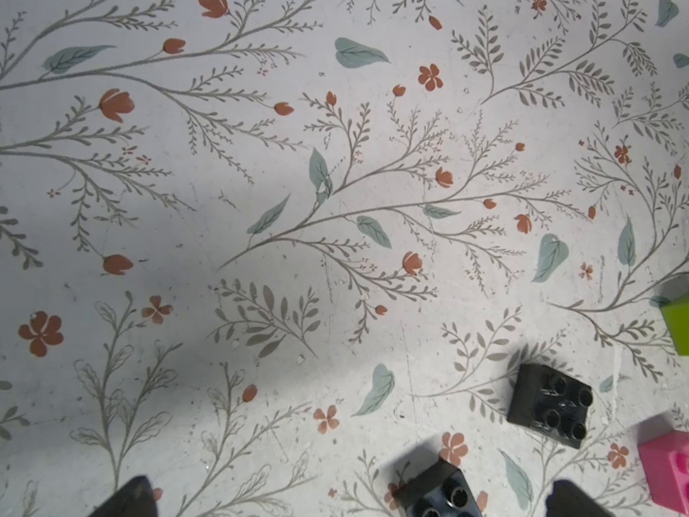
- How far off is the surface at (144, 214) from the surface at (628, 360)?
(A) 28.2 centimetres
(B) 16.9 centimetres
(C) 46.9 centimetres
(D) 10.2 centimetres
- A
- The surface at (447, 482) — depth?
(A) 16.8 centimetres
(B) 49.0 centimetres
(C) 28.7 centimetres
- A
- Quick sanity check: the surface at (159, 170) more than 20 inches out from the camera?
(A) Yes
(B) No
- B
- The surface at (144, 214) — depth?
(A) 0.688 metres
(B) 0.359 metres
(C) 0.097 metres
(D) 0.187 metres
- D
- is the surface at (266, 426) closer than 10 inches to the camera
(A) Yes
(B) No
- A
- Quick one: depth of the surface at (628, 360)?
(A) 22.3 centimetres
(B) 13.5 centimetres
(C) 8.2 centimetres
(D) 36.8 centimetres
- A
